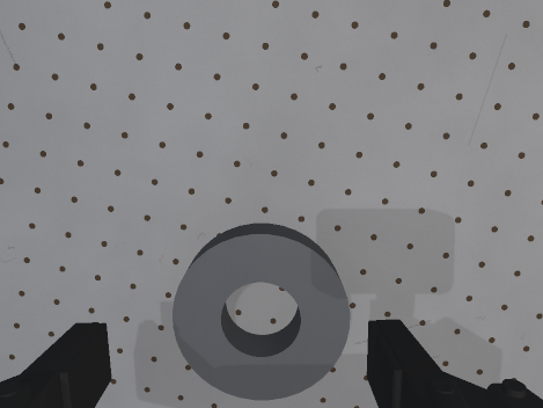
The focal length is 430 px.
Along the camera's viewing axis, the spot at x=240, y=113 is 17.5 cm out.
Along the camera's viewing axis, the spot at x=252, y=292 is 18.9 cm out.
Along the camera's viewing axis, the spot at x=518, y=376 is 19.6 cm out.
